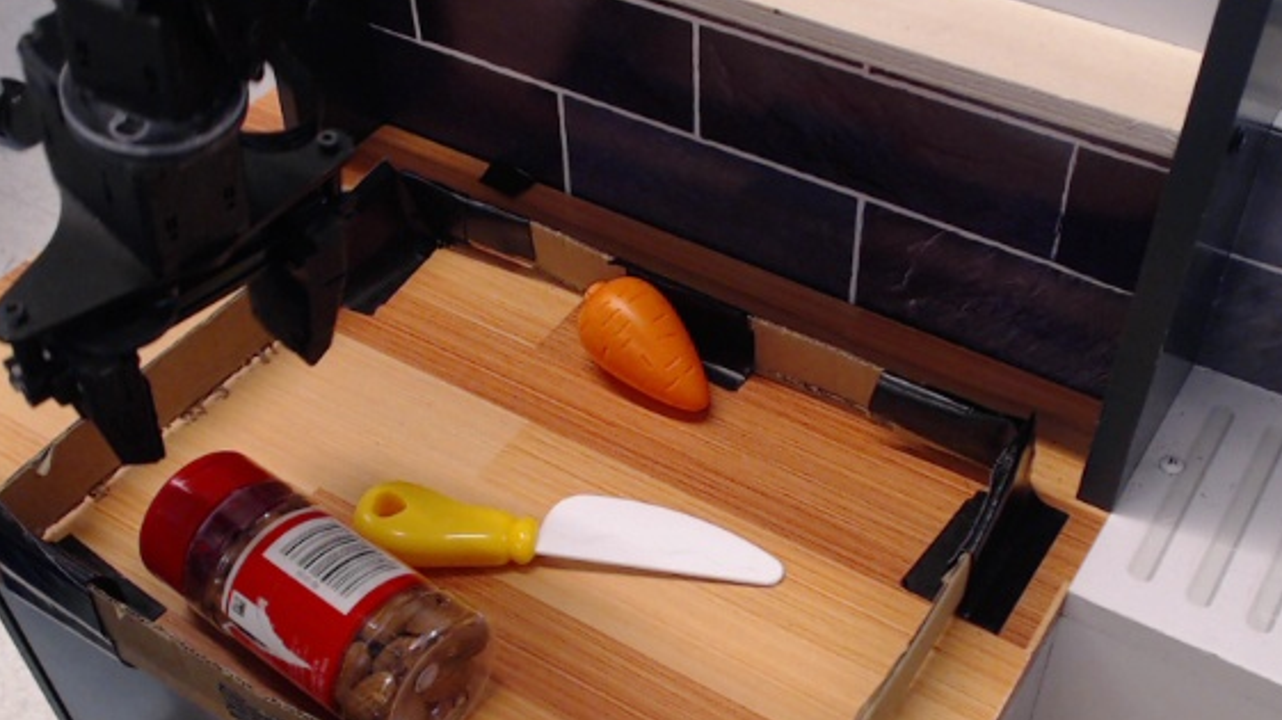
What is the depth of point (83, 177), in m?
0.33
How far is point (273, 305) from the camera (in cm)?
40.4
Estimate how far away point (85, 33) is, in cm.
28.8
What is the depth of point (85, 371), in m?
0.33
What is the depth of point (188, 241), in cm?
33.2
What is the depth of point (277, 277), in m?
0.39
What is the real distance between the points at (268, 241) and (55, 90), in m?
0.07
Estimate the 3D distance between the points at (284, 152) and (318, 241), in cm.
2.4
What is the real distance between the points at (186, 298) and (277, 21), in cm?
8.7
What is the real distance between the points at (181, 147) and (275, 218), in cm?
5.4
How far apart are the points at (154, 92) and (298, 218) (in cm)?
7.7
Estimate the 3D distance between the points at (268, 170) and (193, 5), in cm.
8.2
